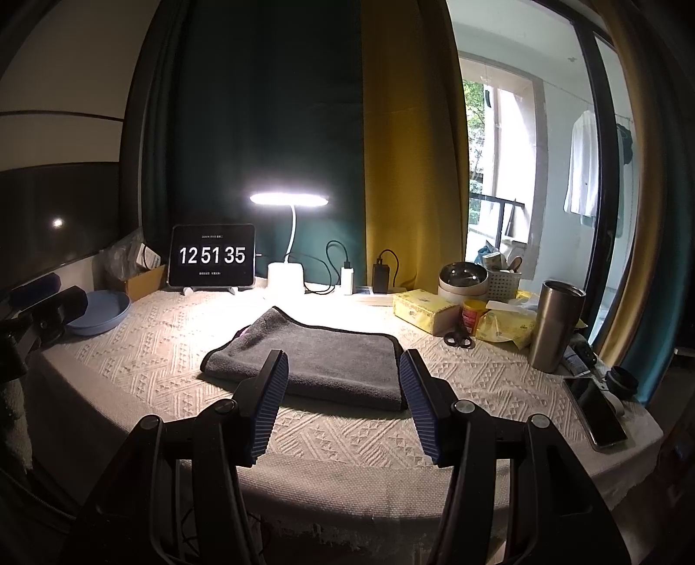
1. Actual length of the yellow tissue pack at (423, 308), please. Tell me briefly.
0.152m or so.
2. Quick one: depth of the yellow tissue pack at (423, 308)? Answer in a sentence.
Its depth is about 0.522m.
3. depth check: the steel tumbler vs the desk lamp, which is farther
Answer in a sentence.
The desk lamp is more distant.
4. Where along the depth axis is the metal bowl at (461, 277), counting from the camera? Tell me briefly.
Looks like 0.599m.
